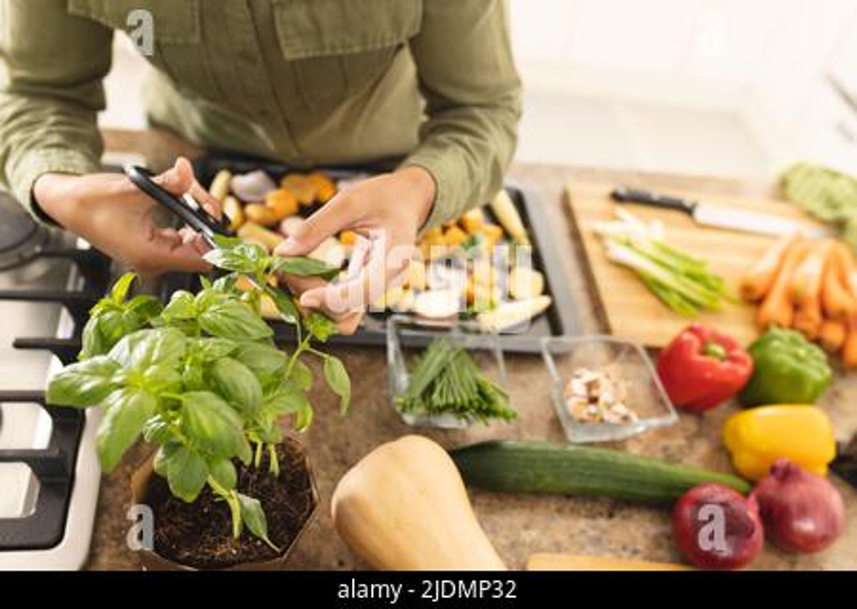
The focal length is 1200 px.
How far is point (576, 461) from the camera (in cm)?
100.0
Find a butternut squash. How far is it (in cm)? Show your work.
Location: (410, 510)
Edges: (347, 472), (503, 569)
Size in the image = sqrt((503 - 347)^2 + (569 - 472)^2) = 184 px
Physical size: about 13.7 cm
Depth = focal length * physical size / size in the image = 1200 * 13.7 / 184 = 89.3 cm
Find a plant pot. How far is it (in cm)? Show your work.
Location: (275, 564)
Edges: (155, 524), (315, 512)
Size in the image = sqrt((315 - 155)^2 + (524 - 512)^2) = 160 px
Physical size: about 11.3 cm
Depth = focal length * physical size / size in the image = 1200 * 11.3 / 160 = 84.8 cm
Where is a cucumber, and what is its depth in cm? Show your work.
Location: (579, 472)
Edges: (450, 453), (747, 488)
Size in the image = sqrt((747 - 450)^2 + (488 - 453)^2) = 299 px
Physical size: about 24.9 cm
Depth = focal length * physical size / size in the image = 1200 * 24.9 / 299 = 99.9 cm
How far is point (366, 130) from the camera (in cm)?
123.4
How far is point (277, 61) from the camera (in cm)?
107.9
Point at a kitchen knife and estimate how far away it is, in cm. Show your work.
Location: (720, 214)
Edges: (612, 193), (831, 235)
Size in the image = sqrt((831 - 612)^2 + (235 - 193)^2) = 223 px
Physical size: about 24.9 cm
Depth = focal length * physical size / size in the image = 1200 * 24.9 / 223 = 134.0 cm
